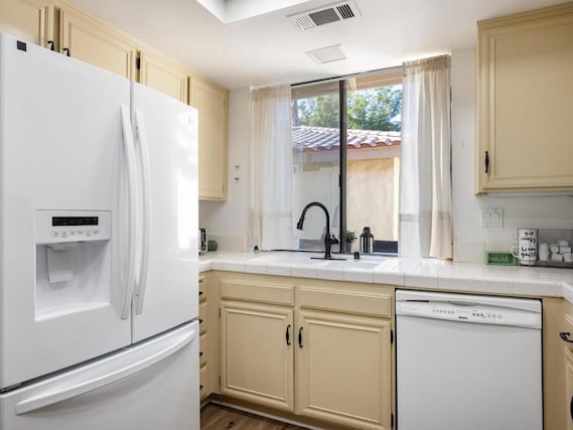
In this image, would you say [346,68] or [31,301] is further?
[346,68]

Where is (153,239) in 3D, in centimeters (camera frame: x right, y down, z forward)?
(-51, 9, 144)

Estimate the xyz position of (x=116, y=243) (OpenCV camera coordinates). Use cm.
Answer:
(-58, 10, 128)

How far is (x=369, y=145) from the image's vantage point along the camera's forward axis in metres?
2.78

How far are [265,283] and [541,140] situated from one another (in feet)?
5.26

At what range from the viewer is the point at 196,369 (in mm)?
1699

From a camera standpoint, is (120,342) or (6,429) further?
(120,342)

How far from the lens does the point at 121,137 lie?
1.30m

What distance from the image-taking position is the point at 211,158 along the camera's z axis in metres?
2.83

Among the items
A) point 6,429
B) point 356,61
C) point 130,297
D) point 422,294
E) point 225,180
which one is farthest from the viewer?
point 225,180

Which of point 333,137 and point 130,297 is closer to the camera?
point 130,297

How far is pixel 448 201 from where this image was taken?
239cm

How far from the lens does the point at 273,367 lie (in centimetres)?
220

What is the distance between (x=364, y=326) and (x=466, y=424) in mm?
605

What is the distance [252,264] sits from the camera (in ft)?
7.37

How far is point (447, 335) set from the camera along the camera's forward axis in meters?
1.79

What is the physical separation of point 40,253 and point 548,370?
6.60 feet

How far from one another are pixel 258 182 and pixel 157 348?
5.71 feet

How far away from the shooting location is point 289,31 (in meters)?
2.11

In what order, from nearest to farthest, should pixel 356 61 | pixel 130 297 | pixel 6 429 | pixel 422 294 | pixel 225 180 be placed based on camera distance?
1. pixel 6 429
2. pixel 130 297
3. pixel 422 294
4. pixel 356 61
5. pixel 225 180

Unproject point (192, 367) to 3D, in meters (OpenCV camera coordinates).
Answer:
(-0.41, 0.67, 1.67)

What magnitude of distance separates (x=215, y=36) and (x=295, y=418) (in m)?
2.25

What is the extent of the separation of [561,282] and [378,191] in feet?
4.25
